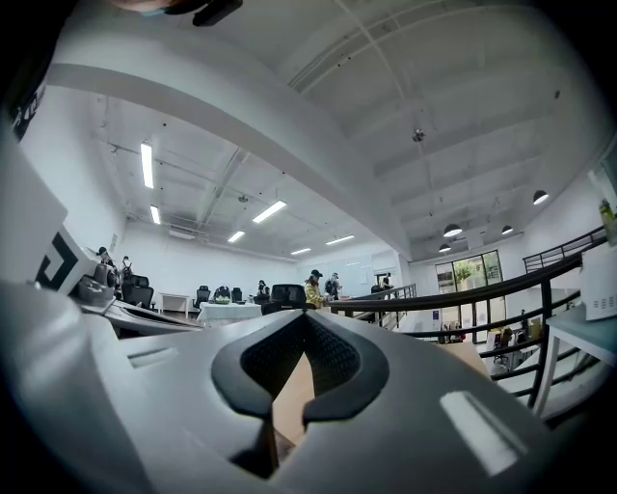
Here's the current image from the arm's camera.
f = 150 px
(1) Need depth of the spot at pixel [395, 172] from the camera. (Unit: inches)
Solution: 123.9 inches
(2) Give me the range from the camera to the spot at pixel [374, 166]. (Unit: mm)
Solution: 3068 millimetres
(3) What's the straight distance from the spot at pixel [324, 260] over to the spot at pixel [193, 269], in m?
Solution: 5.296 metres
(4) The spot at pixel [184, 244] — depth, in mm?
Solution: 4610 millimetres
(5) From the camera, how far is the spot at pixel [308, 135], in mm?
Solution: 1408 millimetres
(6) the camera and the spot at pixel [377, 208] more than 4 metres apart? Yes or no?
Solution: no
